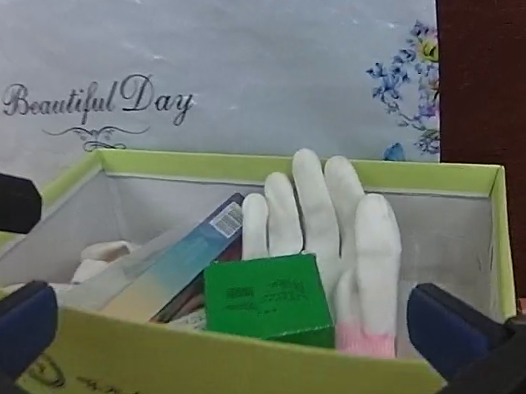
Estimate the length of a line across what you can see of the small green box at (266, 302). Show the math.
Real span ≈ 6.2 cm
Opposite edges: (204, 305), (326, 300)
Span in the image = √((326 - 204)² + (305 - 300)²) = 122 px
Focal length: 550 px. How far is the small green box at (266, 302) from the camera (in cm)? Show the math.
Depth = focal length × real span / span in the image = 550 × 6.2 / 122 = 28.0 cm
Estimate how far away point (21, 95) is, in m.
0.419
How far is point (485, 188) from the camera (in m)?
0.300
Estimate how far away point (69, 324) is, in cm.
24.3
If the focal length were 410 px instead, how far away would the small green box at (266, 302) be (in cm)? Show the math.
Depth = focal length × real span / span in the image = 410 × 6.2 / 122 = 20.8 cm
